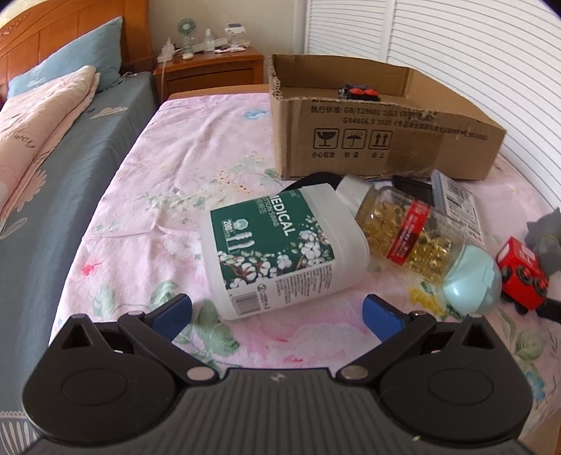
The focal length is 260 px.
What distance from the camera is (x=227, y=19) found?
1.005 m

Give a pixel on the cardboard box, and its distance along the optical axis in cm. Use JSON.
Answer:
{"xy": [382, 140], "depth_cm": 19.5}

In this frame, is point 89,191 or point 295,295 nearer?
point 295,295

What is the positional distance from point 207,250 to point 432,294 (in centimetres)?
14.5

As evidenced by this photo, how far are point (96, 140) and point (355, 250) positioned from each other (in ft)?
2.094

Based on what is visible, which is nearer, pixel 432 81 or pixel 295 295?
pixel 295 295

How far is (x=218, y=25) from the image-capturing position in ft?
3.343

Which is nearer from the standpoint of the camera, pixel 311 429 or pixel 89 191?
pixel 311 429

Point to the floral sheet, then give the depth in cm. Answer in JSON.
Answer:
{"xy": [196, 168], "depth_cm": 24.0}

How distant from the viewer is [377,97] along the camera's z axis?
0.290 meters

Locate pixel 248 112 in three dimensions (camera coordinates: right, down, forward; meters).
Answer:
(-0.039, -0.165, 0.324)

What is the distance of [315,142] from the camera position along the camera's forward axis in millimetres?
195

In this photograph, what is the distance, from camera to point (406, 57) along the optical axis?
559mm

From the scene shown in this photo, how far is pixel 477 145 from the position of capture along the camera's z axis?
19.4 cm

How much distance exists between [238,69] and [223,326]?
3.592ft

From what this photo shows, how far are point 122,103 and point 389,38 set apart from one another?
34.04 inches

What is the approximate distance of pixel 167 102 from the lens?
370mm

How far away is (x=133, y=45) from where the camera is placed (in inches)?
32.08

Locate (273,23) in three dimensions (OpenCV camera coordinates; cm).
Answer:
(-2.2, -116.6, 108.9)
